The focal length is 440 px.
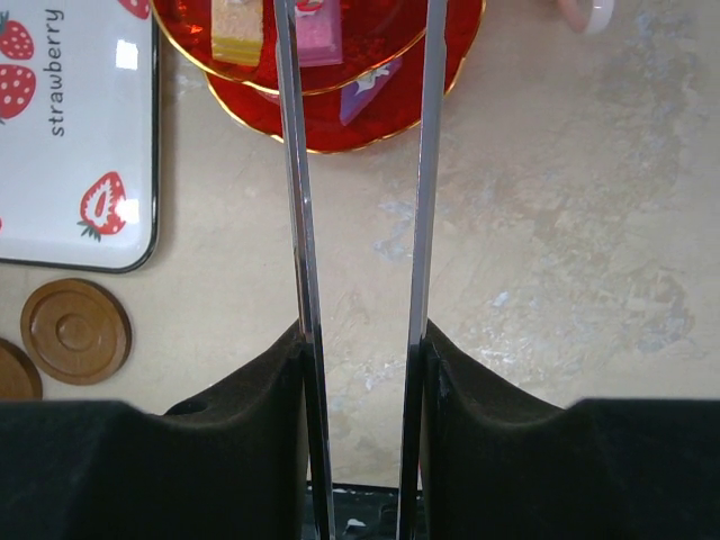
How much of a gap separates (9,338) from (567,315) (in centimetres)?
55.9

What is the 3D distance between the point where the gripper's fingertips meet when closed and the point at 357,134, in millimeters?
265

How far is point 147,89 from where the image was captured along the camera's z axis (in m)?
0.390

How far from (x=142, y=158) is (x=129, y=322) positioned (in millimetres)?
162

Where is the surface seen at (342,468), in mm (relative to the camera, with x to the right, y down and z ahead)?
(-26, 199, 454)

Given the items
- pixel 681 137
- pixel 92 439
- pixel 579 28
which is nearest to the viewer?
pixel 92 439

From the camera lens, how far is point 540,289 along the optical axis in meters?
0.408

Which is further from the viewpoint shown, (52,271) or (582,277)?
(52,271)

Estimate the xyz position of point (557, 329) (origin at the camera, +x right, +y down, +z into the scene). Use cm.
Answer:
(17.8, 5.0, 41.3)

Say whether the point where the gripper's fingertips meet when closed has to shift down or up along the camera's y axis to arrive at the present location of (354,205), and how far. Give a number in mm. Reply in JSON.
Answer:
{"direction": "up", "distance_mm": 80}

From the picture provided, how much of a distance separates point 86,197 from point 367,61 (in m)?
0.318

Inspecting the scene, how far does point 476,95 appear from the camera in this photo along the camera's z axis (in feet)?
1.248

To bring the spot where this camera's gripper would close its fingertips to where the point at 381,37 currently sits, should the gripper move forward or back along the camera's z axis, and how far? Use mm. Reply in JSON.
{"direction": "forward", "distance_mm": 94}

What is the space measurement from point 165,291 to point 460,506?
41.7cm

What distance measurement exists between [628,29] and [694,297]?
24.2 cm

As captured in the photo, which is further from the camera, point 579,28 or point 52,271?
point 52,271

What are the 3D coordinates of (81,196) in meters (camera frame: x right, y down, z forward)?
(-0.272, -0.076, 0.415)

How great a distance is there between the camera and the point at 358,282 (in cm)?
41.7

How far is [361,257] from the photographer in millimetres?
412

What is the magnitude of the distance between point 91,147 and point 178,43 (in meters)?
0.213

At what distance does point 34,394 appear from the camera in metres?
0.451

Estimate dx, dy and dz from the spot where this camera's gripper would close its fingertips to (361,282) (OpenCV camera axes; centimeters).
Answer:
(-0.4, -0.9, 26.7)

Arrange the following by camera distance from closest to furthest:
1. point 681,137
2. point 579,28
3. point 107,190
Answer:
1. point 579,28
2. point 681,137
3. point 107,190

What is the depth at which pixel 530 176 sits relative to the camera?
1.279 ft

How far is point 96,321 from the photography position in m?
0.433

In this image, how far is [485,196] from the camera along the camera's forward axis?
1.298 feet

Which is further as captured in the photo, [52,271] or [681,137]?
[52,271]
